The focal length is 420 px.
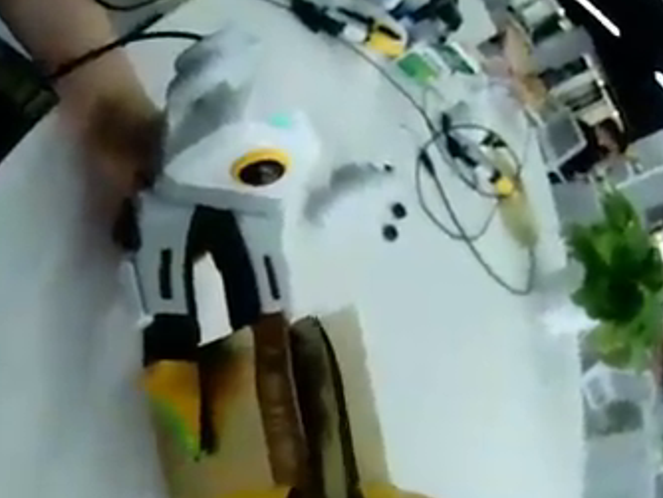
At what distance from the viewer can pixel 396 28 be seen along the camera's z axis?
65.8cm

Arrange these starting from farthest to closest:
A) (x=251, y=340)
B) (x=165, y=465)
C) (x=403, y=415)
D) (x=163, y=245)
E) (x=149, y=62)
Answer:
1. (x=403, y=415)
2. (x=149, y=62)
3. (x=165, y=465)
4. (x=163, y=245)
5. (x=251, y=340)

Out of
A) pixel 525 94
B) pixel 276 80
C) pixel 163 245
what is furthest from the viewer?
pixel 525 94

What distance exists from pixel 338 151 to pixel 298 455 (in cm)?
40.1

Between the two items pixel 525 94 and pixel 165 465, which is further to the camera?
pixel 525 94

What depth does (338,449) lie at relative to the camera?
13.0 centimetres

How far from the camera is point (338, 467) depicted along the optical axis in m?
0.125

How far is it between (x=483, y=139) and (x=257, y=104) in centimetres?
73.5

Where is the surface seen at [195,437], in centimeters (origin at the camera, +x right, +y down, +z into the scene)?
(-6.2, 8.5, 17.2)

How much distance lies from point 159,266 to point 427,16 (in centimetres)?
81.6

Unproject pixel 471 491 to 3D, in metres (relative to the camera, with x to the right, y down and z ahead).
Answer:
(0.179, 0.297, 0.444)

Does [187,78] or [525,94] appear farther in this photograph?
[525,94]

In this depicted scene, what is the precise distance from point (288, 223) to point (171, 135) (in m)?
0.207

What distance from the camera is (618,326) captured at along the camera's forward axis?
25.57 inches

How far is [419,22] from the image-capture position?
73.2 centimetres

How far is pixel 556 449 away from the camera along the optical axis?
2.276ft

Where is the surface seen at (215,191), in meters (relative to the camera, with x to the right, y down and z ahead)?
(-0.057, -0.029, 0.203)

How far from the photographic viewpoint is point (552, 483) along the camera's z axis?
2.090ft

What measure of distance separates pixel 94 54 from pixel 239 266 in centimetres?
18.0

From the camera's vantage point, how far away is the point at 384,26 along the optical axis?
24.26 inches

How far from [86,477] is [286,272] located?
17.3cm

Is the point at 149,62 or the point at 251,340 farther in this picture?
the point at 149,62

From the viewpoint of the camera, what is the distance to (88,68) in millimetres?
233
